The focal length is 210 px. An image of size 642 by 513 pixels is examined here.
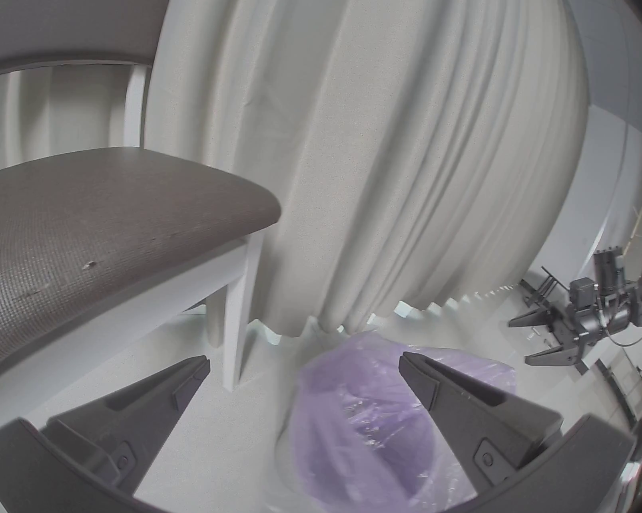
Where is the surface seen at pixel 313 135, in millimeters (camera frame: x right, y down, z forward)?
(-10, -225, 352)

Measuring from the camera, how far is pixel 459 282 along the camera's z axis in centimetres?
90.2

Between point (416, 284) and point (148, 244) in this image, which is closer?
point (148, 244)

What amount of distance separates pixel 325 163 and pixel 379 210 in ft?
0.53

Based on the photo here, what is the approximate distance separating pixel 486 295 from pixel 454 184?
50.81 inches

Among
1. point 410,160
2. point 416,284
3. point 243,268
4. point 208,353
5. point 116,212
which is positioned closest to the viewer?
point 116,212

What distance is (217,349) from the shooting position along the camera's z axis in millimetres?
470

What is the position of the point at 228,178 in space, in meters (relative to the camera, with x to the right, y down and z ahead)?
(-0.097, -0.084, 0.200)

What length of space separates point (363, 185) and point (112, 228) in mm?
369

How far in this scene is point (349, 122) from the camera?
12.93 inches

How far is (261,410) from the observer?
0.38 metres

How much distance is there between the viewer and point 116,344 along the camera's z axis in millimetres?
99

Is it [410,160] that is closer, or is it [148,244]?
[148,244]

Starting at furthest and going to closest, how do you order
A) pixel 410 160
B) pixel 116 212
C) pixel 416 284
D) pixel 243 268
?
pixel 416 284
pixel 410 160
pixel 243 268
pixel 116 212

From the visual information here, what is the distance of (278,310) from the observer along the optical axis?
52.9 cm

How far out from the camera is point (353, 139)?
339mm

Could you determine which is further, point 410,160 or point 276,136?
point 410,160

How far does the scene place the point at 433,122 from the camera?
0.34 metres

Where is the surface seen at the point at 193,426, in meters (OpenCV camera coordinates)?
(-0.247, 0.347, 0.295)

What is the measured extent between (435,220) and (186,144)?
2.142 ft

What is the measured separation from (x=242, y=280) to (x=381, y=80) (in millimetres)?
390

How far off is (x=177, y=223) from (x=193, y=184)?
71 millimetres

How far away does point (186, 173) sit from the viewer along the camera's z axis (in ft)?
0.58
